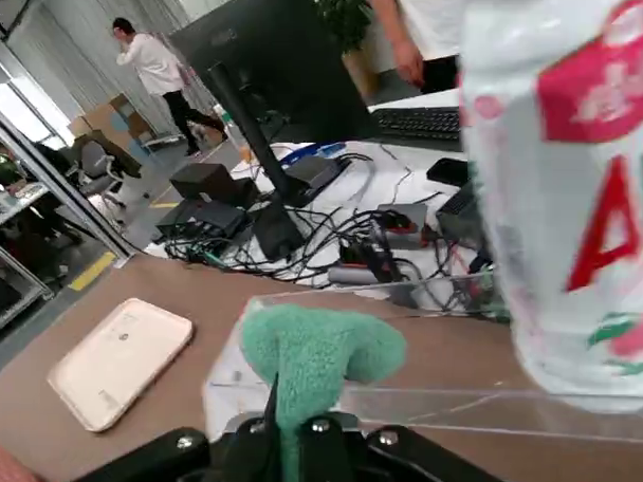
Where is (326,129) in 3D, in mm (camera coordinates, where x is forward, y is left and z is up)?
(840, -10, 228)

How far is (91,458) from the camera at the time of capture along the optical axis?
1.909 feet

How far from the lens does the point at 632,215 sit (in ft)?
0.379

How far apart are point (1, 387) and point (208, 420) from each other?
88.9 centimetres

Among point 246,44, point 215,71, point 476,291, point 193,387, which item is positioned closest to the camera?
point 476,291

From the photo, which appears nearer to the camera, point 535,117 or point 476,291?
point 535,117

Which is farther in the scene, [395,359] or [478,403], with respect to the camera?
[478,403]

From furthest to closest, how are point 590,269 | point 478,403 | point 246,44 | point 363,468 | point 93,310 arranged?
point 93,310 > point 246,44 > point 478,403 > point 590,269 > point 363,468

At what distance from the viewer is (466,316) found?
0.481 metres

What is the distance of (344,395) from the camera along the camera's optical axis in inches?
8.59

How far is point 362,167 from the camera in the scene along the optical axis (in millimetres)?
920

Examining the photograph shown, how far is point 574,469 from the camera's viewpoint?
1.047 feet

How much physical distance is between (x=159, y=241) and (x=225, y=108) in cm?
44.9

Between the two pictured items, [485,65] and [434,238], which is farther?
[434,238]

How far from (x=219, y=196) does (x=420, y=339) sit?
0.679 m

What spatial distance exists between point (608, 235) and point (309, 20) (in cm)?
63.2

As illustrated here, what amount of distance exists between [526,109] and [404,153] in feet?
2.621

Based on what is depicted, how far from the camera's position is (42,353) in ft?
2.975

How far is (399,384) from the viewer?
0.449 metres

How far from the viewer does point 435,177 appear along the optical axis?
709 mm

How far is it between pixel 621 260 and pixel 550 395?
9.1 cm

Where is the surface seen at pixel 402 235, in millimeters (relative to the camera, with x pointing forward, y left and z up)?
(628, -124, 9)

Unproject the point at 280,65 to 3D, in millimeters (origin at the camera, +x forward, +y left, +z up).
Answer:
(766, 76, 328)
